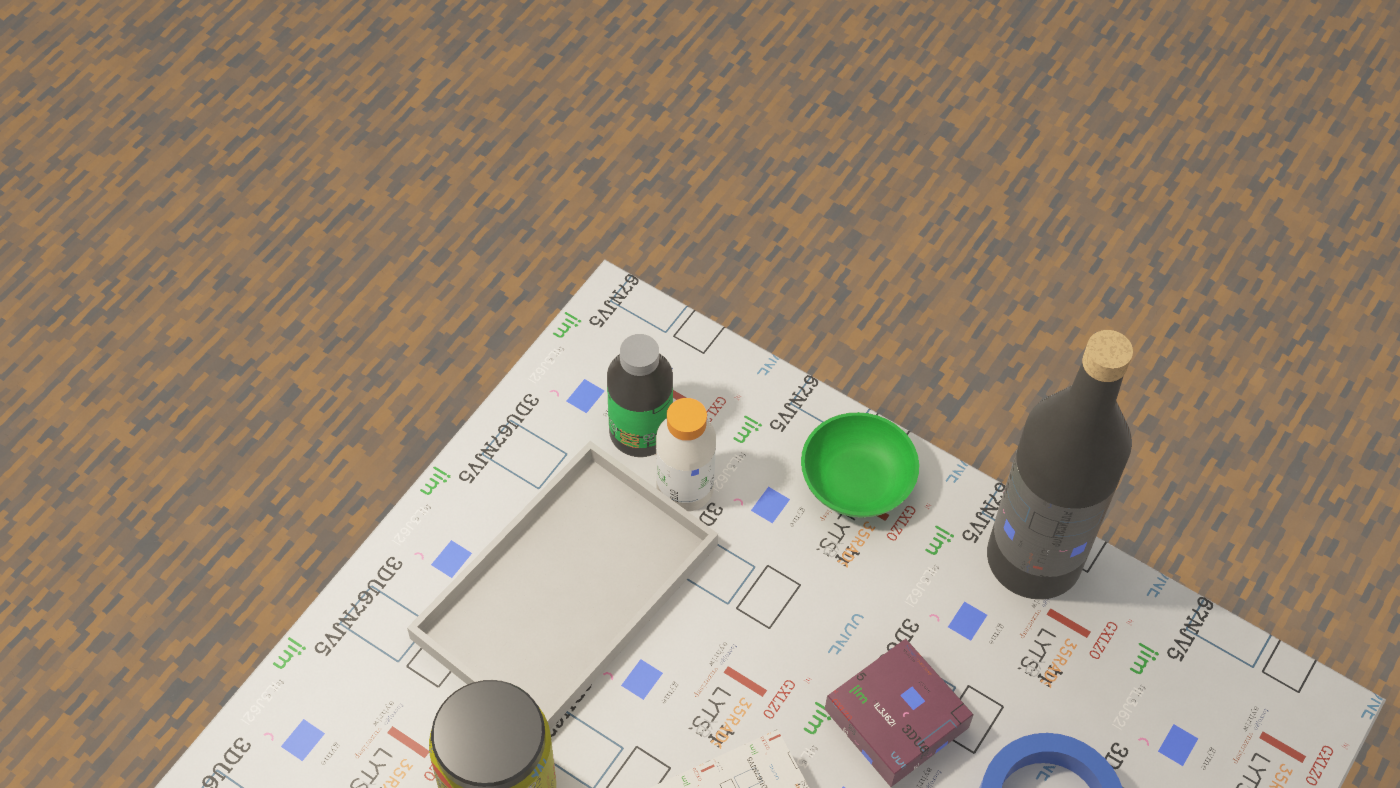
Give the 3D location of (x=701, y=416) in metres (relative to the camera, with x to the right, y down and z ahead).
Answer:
(0.001, 0.017, 1.479)

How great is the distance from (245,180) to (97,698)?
772 mm

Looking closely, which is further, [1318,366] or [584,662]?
[1318,366]

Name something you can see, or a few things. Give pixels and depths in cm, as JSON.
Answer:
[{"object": "box", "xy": [898, 712], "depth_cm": 144.7}]

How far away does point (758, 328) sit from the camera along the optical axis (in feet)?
8.558

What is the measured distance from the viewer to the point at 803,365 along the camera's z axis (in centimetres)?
257.9

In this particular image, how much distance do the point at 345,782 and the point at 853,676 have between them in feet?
1.253

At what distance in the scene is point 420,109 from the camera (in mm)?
2792

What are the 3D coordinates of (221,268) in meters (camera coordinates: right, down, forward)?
(-0.643, -0.169, 2.643)

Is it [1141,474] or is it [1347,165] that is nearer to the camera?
[1141,474]

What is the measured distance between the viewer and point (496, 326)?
102.46 inches

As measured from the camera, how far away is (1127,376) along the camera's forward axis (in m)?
2.580

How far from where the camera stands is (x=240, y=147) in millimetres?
2750

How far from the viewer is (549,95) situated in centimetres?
281.0

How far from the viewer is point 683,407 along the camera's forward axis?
1.482 m

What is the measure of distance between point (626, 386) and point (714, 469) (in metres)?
0.099

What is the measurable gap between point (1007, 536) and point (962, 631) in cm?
8.7

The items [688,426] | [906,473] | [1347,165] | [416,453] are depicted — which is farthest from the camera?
[1347,165]
